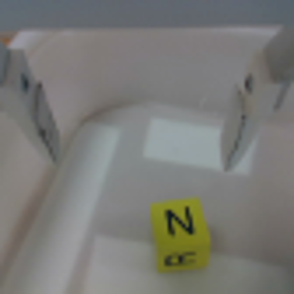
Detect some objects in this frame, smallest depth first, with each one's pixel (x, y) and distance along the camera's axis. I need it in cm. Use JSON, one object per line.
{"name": "yellow letter cube", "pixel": [180, 229], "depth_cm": 23.9}
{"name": "white plastic bin", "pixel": [138, 113], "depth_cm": 36.1}

